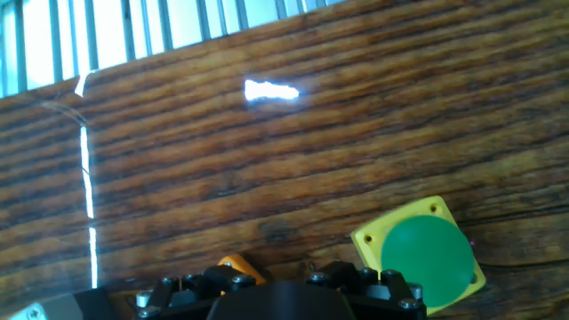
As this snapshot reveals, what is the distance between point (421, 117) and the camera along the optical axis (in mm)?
368

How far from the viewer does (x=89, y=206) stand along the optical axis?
38.6 centimetres

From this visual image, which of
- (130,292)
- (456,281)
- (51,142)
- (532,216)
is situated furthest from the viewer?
(51,142)

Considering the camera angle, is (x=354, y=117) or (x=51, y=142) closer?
(x=354, y=117)

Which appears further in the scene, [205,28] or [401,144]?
[205,28]

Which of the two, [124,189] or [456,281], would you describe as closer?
[456,281]

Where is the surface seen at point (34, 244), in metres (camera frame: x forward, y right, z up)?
(0.385, -0.241, -0.084)

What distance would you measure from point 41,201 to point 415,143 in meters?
0.36

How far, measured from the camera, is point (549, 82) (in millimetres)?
362

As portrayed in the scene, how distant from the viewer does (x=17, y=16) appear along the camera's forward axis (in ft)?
1.42

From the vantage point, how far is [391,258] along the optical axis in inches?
10.63

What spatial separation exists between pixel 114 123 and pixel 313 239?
22.5cm

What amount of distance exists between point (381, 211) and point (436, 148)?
0.247 feet

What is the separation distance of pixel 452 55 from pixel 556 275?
20.9 centimetres

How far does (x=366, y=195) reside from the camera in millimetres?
361

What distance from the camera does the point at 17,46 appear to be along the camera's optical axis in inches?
16.76

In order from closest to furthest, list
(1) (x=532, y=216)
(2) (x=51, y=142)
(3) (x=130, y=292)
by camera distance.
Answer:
(1) (x=532, y=216) < (3) (x=130, y=292) < (2) (x=51, y=142)

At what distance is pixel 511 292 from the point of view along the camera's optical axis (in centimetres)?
33.5

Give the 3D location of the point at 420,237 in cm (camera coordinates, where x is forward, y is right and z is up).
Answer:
(26.9, 8.9, -5.4)

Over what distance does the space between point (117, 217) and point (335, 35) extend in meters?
0.27

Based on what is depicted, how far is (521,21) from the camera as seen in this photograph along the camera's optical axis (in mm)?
374

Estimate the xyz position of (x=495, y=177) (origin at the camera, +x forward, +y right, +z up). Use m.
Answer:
(0.353, 0.182, -0.018)

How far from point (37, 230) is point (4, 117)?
0.12 m
